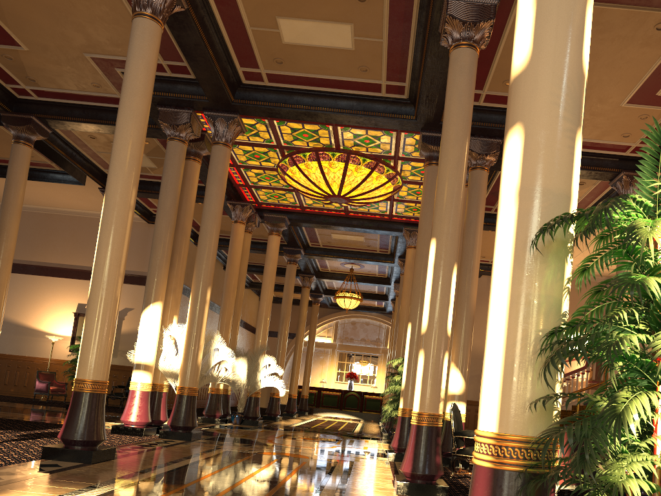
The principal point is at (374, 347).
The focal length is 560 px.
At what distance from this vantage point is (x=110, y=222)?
21.6ft

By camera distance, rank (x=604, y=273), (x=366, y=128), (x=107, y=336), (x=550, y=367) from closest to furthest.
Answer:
1. (x=550, y=367)
2. (x=107, y=336)
3. (x=366, y=128)
4. (x=604, y=273)

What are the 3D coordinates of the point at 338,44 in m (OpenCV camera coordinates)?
(-0.60, -4.52, 8.35)

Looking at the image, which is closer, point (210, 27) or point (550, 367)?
point (550, 367)

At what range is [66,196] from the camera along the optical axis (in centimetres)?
1737

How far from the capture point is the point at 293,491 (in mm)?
5733

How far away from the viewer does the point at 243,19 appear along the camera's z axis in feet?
26.3

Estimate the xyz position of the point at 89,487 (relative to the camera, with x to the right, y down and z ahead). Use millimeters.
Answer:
(-2504, 1230, 4960)

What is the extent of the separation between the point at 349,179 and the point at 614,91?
5.57 m

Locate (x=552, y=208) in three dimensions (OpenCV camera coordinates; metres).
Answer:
(0.75, -0.60, 2.40)

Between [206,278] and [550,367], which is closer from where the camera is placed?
[550,367]

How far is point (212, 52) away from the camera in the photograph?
27.8 feet

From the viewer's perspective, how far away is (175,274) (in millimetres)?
10844

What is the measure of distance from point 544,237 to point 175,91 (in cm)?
944

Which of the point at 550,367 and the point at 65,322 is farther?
the point at 65,322

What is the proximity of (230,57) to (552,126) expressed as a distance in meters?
8.08

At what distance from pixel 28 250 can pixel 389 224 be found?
12.1 metres

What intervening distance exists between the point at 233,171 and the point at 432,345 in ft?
30.7

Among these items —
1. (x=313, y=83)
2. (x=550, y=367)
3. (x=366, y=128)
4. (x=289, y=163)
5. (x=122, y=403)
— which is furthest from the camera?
(x=122, y=403)

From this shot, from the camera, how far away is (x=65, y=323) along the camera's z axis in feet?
60.3

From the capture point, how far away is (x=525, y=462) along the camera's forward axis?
2290 millimetres

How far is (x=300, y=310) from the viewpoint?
23212mm

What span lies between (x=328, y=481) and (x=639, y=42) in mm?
7144
